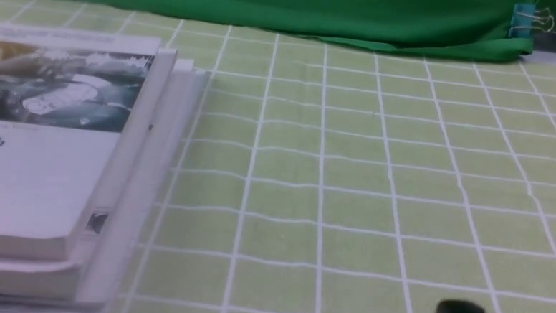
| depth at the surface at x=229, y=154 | 0.437 metres. |
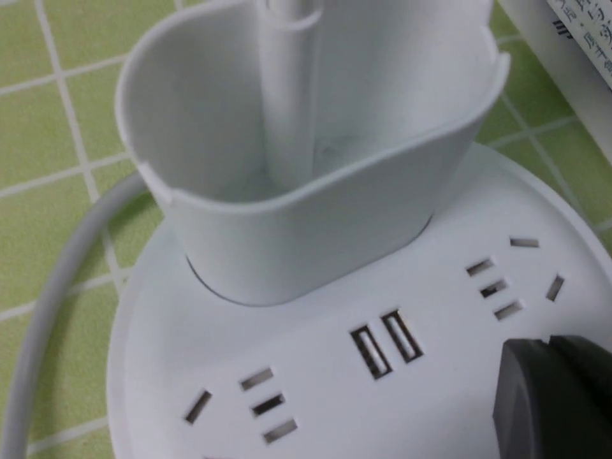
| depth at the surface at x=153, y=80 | 0.104 metres. |
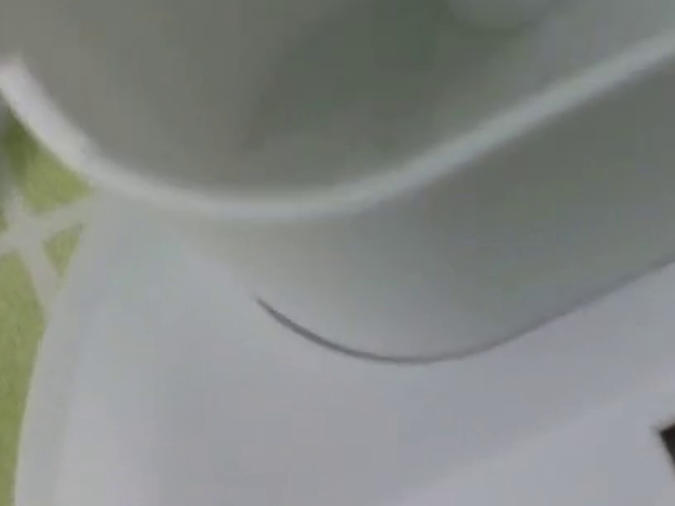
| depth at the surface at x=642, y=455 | 0.127 metres. |
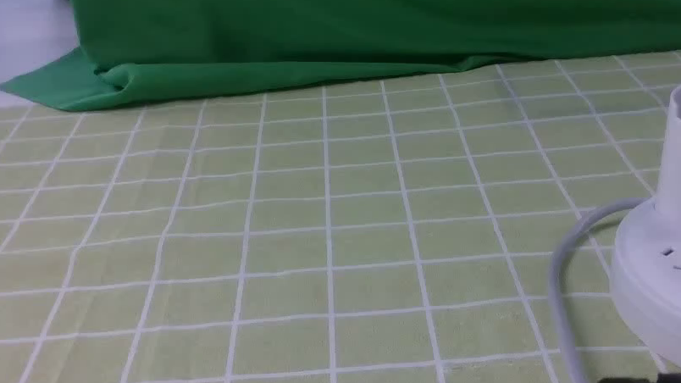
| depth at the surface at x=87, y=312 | 0.401 metres. |
